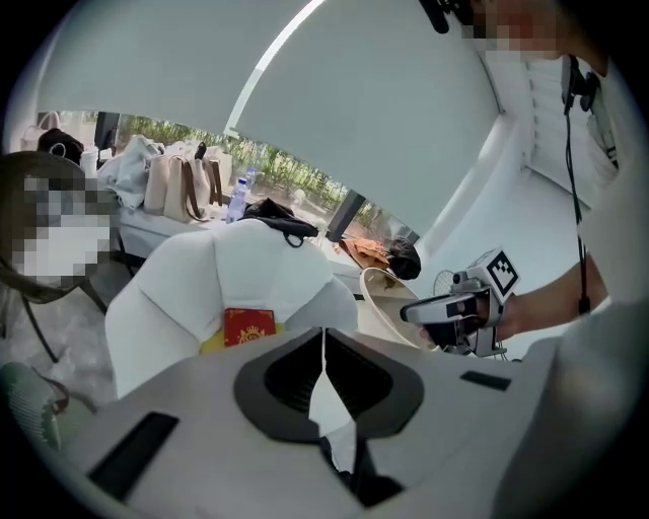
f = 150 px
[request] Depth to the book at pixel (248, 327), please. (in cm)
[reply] Close to 46.1 centimeters.
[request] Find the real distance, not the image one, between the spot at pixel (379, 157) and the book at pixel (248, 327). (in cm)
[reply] The distance is about 106.9 centimeters.
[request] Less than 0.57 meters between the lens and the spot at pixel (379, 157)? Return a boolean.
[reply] False
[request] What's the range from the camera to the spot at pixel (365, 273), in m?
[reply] Depth: 0.892 meters.
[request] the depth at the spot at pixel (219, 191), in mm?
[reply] Around 628 millimeters.
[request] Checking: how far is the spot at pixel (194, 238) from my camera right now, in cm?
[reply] Its depth is about 37.5 centimeters.
